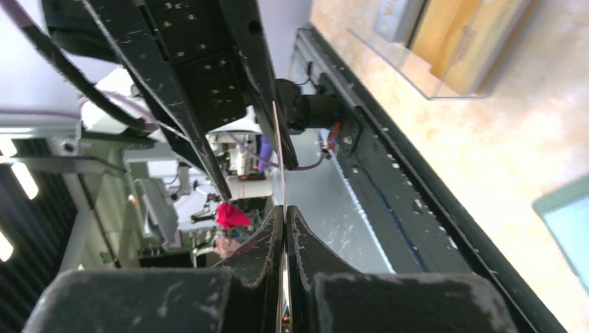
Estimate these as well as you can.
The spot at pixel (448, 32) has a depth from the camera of 0.28 meters.
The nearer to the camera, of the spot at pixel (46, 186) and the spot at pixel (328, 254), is the spot at pixel (328, 254).
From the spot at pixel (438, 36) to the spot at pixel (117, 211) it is 5.61 meters.
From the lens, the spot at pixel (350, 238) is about 0.54 meters away.
